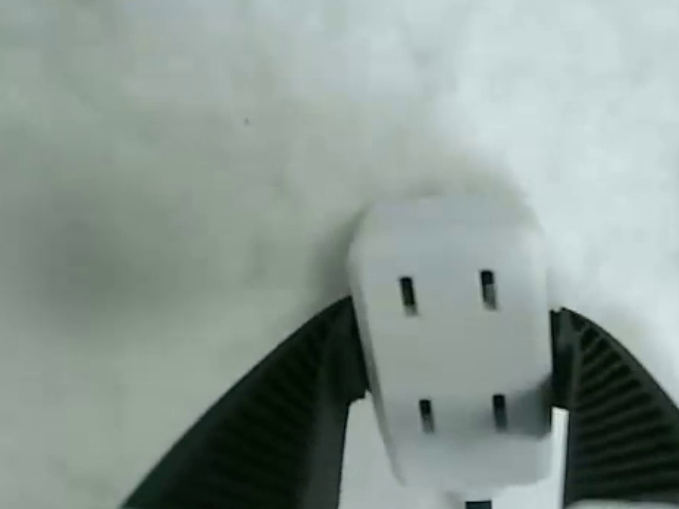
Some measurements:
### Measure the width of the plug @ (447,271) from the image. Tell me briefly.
The plug @ (447,271): about 3.1 cm.

